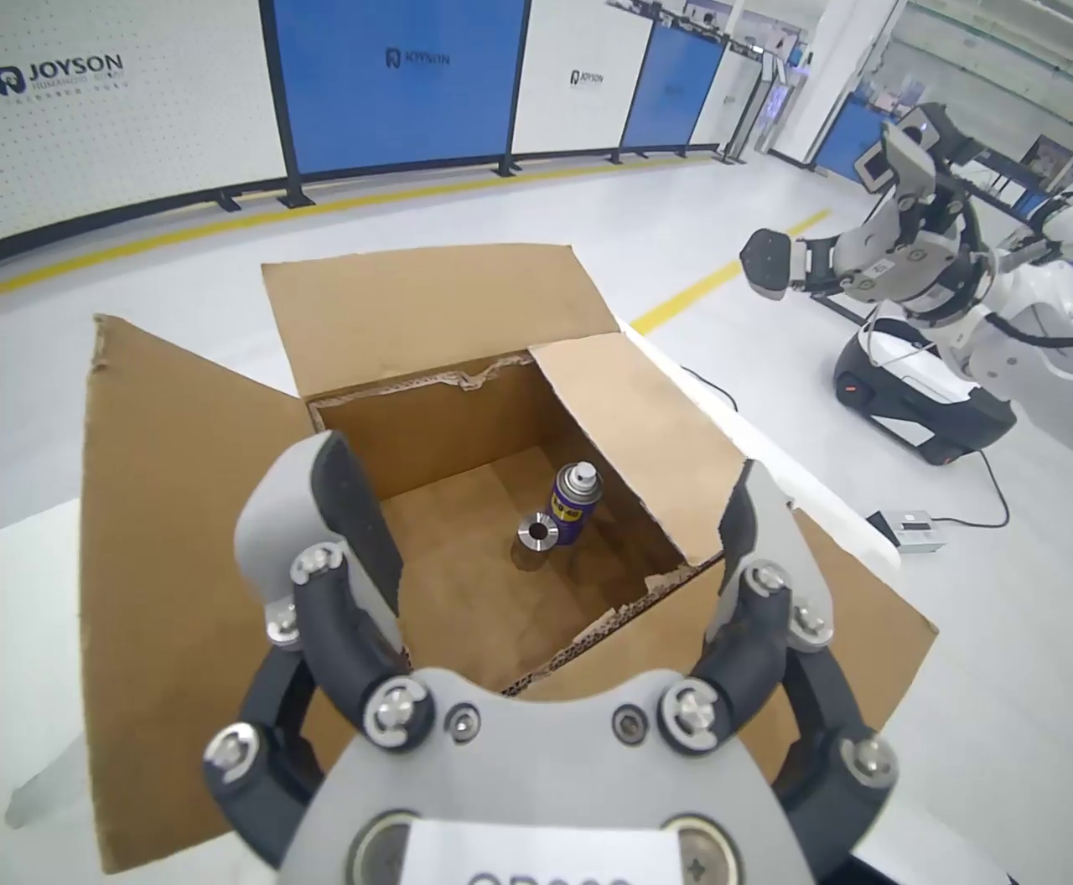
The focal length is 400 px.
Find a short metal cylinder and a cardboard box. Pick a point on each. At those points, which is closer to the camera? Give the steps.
Short metal cylinder: at (538, 533), depth ≈ 38.1 cm
Cardboard box: at (467, 370), depth ≈ 34.2 cm
Compare the depths: 34.2 < 38.1
Closer: cardboard box
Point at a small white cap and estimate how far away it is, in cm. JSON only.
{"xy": [583, 474], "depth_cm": 34.4}
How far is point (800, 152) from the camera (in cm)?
529.1
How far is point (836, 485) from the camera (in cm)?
148.1
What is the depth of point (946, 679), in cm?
105.9
